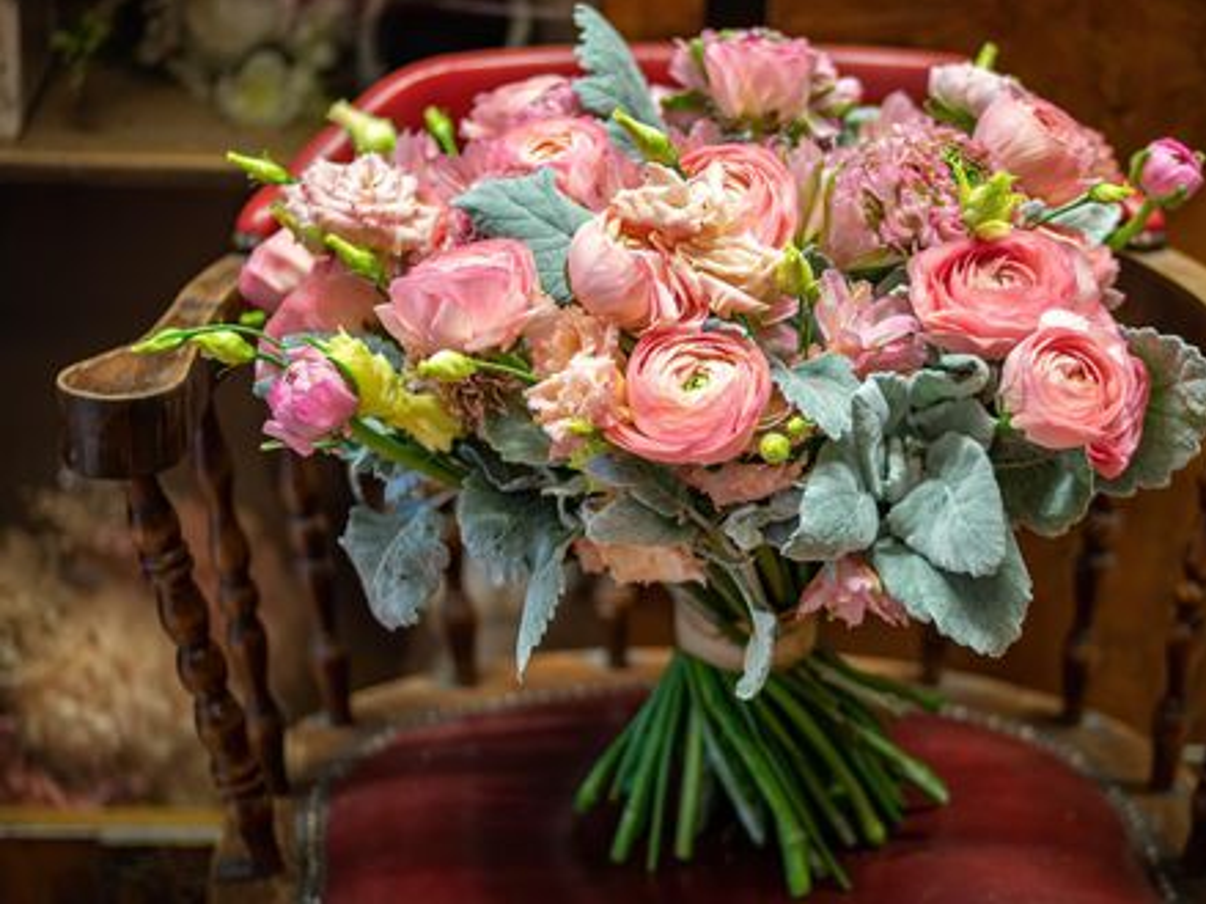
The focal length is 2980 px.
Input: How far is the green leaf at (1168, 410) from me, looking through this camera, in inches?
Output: roughly 43.1 inches
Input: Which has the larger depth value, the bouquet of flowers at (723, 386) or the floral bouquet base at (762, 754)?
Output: the floral bouquet base
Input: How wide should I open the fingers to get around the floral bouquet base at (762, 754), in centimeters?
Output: roughly 13.5 centimeters
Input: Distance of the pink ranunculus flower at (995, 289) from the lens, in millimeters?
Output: roughly 1067 millimeters
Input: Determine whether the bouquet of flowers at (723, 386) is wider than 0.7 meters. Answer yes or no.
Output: no
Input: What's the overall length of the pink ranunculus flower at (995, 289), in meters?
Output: roughly 0.064 meters
